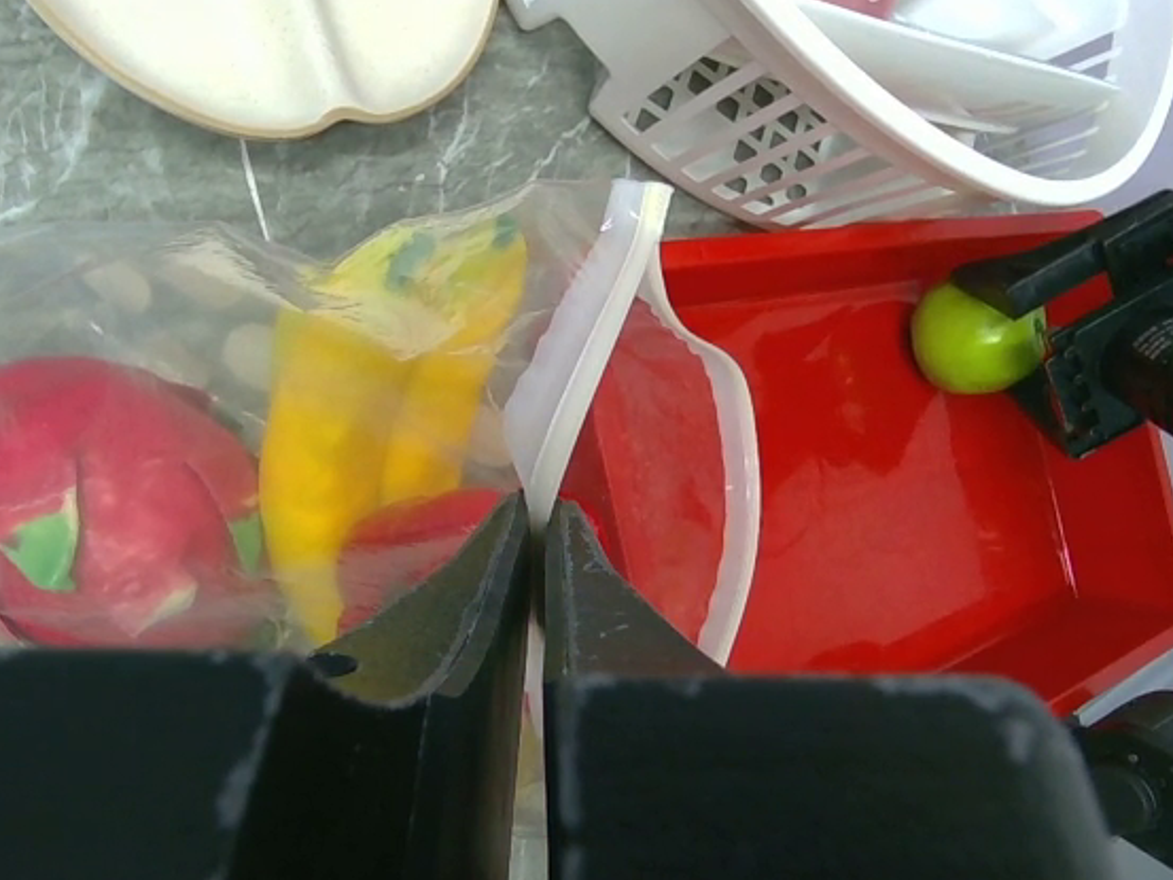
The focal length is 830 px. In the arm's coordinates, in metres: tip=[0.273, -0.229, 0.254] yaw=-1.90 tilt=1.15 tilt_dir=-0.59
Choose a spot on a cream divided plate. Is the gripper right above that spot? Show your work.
Cream divided plate: at (238, 9)
Where the gripper would land: (280, 551)
Error right in the image ≈ -0.041 m
Error up in the image ≈ 0.226 m
Image right, in the arm's axes = (cos(yaw), sin(yaw)) = (cos(-1.90), sin(-1.90)) = (-0.323, -0.946)
Image up, in the arm's axes = (-sin(yaw), cos(yaw)) = (0.946, -0.323)
Move = error right × image right + error up × image up = -0.041 × (-0.323, -0.946) + 0.226 × (0.946, -0.323) = (0.227, -0.034) m
New position = tip + move = (0.273, -0.229) + (0.227, -0.034) = (0.500, -0.263) m
Distance to move = √(0.227² + (-0.034)²) = 0.230 m
Lined up (within 0.02 m)? 0.230 ≥ 0.02, so no
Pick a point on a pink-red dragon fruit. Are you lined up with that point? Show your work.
Pink-red dragon fruit: at (79, 507)
Where the gripper would land: (280, 551)
Error right in the image ≈ -0.075 m
Error up in the image ≈ 0.008 m
Image right, in the arm's axes = (cos(yaw), sin(yaw)) = (cos(-1.90), sin(-1.90)) = (-0.323, -0.946)
Image up, in the arm's axes = (-sin(yaw), cos(yaw)) = (0.946, -0.323)
Move = error right × image right + error up × image up = -0.075 × (-0.323, -0.946) + 0.008 × (0.946, -0.323) = (0.032, 0.068) m
New position = tip + move = (0.273, -0.229) + (0.032, 0.068) = (0.305, -0.161) m
Distance to move = √(0.032² + 0.068²) = 0.075 m
Lined up (within 0.02 m)? 0.075 ≥ 0.02, so no
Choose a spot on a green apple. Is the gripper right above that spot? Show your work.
Green apple: at (972, 336)
Where the gripper would land: (280, 551)
Error right in the image ≈ 0.374 m
Error up in the image ≈ 0.137 m
Image right, in the arm's axes = (cos(yaw), sin(yaw)) = (cos(-1.90), sin(-1.90)) = (-0.323, -0.946)
Image up, in the arm's axes = (-sin(yaw), cos(yaw)) = (0.946, -0.323)
Move = error right × image right + error up × image up = 0.374 × (-0.323, -0.946) + 0.137 × (0.946, -0.323) = (0.009, -0.398) m
New position = tip + move = (0.273, -0.229) + (0.009, -0.398) = (0.282, -0.627) m
Distance to move = √(0.009² + (-0.398)²) = 0.398 m
Lined up (within 0.02 m)? 0.398 ≥ 0.02, so no
